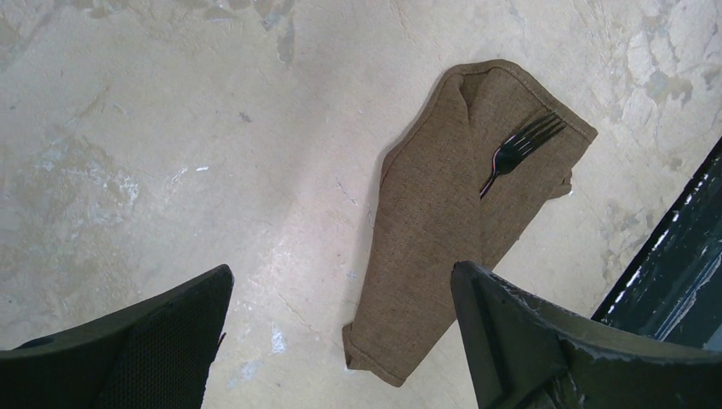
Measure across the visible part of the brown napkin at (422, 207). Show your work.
Real size ≈ 12.5 cm
Endpoints: (380, 172), (493, 267)
Size in the image = sqrt((493 - 380)^2 + (267 - 172)^2) = 148 px
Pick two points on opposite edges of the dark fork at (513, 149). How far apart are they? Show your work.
Real size ≈ 2.3 cm
Endpoints: (505, 139), (523, 160)
Size in the image = sqrt((523 - 505)^2 + (160 - 139)^2) = 28 px
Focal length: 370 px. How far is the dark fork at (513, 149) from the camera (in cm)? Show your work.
Depth = focal length * real size / size in the image = 370 * 2.3 / 28 = 30.4 cm
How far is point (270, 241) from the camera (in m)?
0.30
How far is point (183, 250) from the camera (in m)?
0.30
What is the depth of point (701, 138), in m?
0.34
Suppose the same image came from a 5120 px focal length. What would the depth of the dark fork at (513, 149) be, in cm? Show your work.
Depth = focal length * real size / size in the image = 5120 * 2.3 / 28 = 420.6 cm
